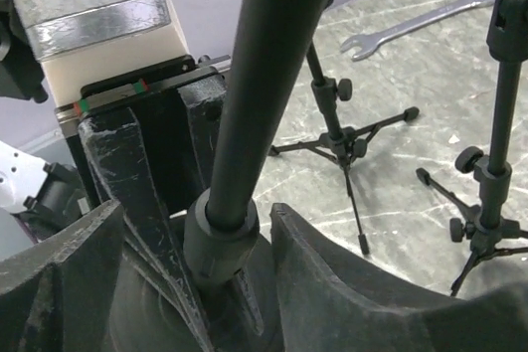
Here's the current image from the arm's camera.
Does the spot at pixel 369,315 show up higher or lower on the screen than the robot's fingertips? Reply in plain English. In the photo, the spot at pixel 369,315 appears lower than the robot's fingertips.
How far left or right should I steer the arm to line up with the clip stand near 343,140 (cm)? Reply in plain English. Taken left-right from the claw, the clip stand near 343,140 is located 15.0 cm to the right.
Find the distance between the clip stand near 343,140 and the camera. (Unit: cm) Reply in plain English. From the lens, the clip stand near 343,140 is about 47.8 cm away.
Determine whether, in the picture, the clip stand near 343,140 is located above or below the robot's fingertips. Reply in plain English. The clip stand near 343,140 appears above the robot's fingertips in the picture.
